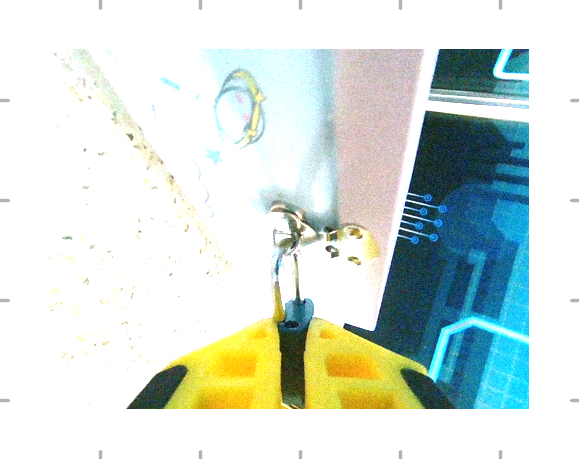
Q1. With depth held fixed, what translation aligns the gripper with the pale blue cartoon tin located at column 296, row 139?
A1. Right by 0.1 centimeters and up by 6.1 centimeters

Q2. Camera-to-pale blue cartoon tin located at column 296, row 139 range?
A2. 6.7 centimeters

